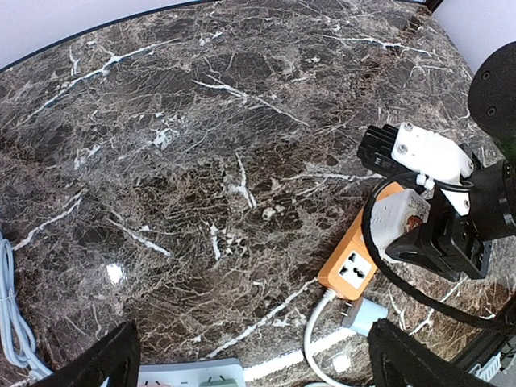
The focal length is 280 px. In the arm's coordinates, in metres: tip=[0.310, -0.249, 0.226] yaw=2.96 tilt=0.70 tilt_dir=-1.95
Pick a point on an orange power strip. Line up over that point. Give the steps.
Orange power strip: pixel (350, 269)
Spot straight below the gripper: (225, 291)
Gap right in the image ≈ 0.138 m
Gap up in the image ≈ 0.020 m
Image right, in the arm's axes = (cos(yaw), sin(yaw)) = (cos(2.96), sin(2.96)) = (-0.984, 0.181)
Image up, in the arm's axes = (-sin(yaw), cos(yaw)) = (-0.181, -0.984)
Move = gap right × image right + gap up × image up = 0.138 × (-0.984, 0.181) + 0.020 × (-0.181, -0.984) = (-0.139, 0.005) m
Goal = tip + move = (0.310, -0.249) + (-0.139, 0.005) = (0.171, -0.244) m
Length of the move = √((-0.139)² + 0.005²) = 0.139 m
Lined up to begin with (within 0.02 m)? 0.139 ≥ 0.02, so no
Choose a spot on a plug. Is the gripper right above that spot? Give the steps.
Plug: pixel (364, 312)
Spot straight below the gripper: (225, 291)
Gap right in the image ≈ 0.159 m
Gap up in the image ≈ -0.033 m
Image right, in the arm's axes = (cos(yaw), sin(yaw)) = (cos(2.96), sin(2.96)) = (-0.984, 0.181)
Image up, in the arm's axes = (-sin(yaw), cos(yaw)) = (-0.181, -0.984)
Move = gap right × image right + gap up × image up = 0.159 × (-0.984, 0.181) + (-0.033) × (-0.181, -0.984) = (-0.150, 0.061) m
Goal = tip + move = (0.310, -0.249) + (-0.150, 0.061) = (0.160, -0.188) m
Length of the move = √((-0.150)² + 0.061²) = 0.162 m
Lined up (within 0.02 m)? 0.162 ≥ 0.02, so no
